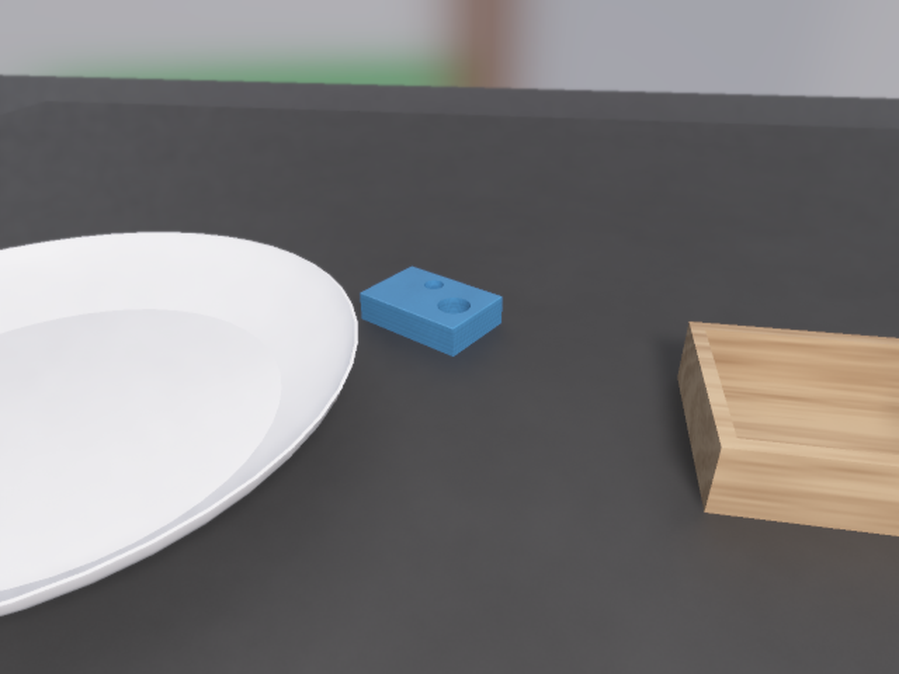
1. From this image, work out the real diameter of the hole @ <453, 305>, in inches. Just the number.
0.7
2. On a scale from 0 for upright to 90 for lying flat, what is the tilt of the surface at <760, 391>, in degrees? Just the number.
90
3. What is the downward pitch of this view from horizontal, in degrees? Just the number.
31
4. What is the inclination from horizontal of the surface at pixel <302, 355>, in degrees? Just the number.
33
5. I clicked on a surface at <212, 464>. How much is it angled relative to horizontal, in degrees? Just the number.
0
